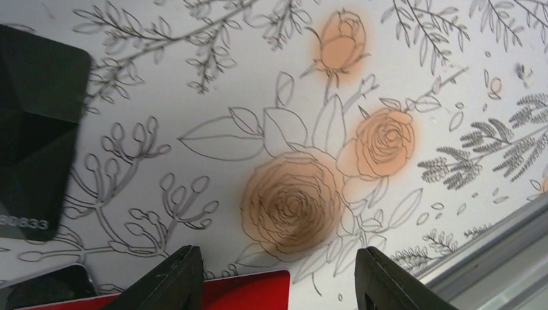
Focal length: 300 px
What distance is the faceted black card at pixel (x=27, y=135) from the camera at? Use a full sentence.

The faceted black card at pixel (x=27, y=135) is at a depth of 7.6 cm.

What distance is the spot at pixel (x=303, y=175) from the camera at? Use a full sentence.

The spot at pixel (x=303, y=175) is at a depth of 10.3 cm.

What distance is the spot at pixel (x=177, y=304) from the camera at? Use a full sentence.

The spot at pixel (x=177, y=304) is at a depth of 7.4 cm.

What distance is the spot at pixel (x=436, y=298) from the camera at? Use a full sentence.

The spot at pixel (x=436, y=298) is at a depth of 6.0 cm.

